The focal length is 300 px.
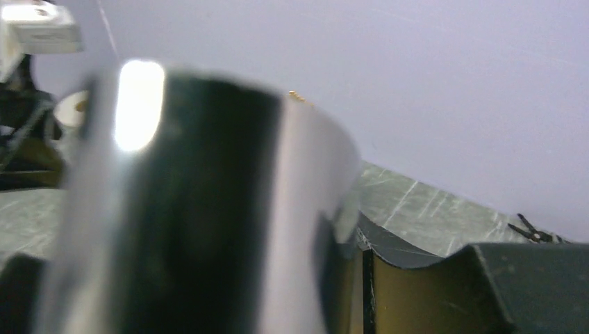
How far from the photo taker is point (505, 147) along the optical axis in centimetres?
50.8

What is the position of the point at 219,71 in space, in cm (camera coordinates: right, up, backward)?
(-17.9, 21.0, -67.1)

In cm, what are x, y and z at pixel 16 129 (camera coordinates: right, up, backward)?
(-23.7, 3.0, -24.9)

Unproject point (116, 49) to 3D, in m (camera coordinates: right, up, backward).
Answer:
(-0.478, 0.303, -0.776)

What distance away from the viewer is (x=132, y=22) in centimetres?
68.8

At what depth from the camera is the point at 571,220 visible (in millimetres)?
546

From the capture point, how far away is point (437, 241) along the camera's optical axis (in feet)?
1.78

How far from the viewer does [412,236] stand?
0.54m

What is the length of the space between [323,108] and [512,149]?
0.34 metres

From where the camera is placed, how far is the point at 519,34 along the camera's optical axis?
39.7cm

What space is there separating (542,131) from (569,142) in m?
0.04

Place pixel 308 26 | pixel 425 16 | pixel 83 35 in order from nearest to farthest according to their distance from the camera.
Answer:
pixel 425 16 → pixel 308 26 → pixel 83 35

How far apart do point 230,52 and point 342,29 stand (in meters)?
0.25

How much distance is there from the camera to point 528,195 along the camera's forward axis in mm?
551

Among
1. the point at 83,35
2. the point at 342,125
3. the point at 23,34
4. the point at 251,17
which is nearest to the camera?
the point at 23,34

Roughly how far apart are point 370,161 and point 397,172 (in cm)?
6.1

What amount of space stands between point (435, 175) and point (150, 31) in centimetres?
70.0

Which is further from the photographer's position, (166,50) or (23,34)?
(166,50)

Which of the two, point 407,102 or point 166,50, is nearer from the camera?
point 407,102

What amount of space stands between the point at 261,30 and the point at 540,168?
54.7cm

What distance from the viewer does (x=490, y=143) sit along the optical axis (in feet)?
1.69

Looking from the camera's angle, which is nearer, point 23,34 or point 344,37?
point 23,34

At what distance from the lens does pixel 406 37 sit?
18.14 inches
